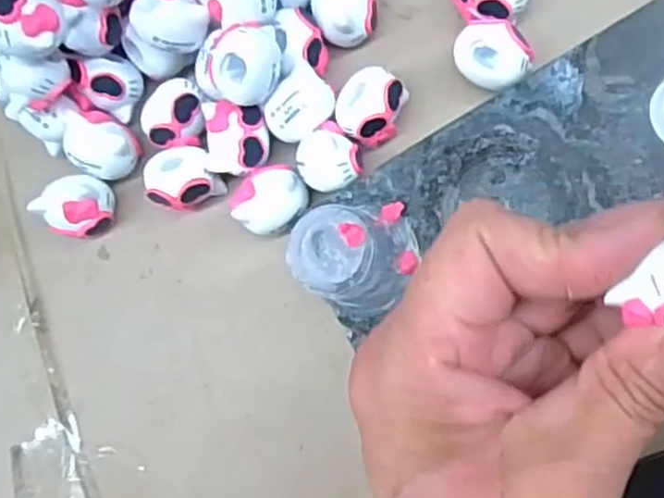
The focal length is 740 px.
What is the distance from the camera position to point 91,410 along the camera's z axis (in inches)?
11.59

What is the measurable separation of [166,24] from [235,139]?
4.5cm

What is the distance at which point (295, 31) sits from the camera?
26.6 centimetres

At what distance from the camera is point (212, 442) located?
274mm

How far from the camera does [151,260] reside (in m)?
0.293

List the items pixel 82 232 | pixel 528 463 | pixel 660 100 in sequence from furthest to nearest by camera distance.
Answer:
pixel 82 232
pixel 660 100
pixel 528 463

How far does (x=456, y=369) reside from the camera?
16.0 cm

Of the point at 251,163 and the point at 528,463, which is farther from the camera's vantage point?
the point at 251,163

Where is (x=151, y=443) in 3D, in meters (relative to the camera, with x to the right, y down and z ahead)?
(-0.065, 0.073, 0.284)

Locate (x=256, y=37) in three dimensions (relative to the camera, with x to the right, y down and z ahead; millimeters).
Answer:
(-23, -70, 251)

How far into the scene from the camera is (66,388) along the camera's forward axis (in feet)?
0.979

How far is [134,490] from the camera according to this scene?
0.287 metres

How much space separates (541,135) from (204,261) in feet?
0.436

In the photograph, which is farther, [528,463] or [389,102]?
[389,102]

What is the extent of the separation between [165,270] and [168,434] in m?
0.061

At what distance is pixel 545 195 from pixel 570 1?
3.10 inches

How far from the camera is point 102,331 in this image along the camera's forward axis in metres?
0.295

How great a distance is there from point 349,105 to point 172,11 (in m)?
0.069

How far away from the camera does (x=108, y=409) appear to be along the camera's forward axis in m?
0.292

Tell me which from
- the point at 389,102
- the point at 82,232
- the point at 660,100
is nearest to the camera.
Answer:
the point at 660,100

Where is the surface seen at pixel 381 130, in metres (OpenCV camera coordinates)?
(0.019, -0.042, 0.264)

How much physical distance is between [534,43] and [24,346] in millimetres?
225

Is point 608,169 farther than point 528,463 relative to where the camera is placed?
Yes
